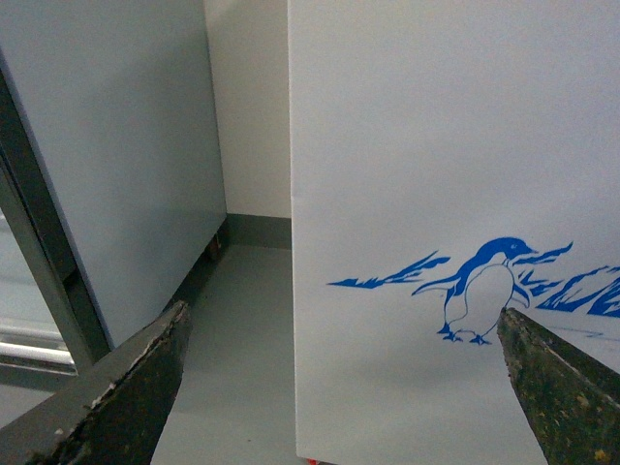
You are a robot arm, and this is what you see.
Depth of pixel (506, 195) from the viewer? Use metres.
Close to 0.304 meters.

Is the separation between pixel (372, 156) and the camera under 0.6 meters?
yep

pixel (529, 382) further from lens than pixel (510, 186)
nope

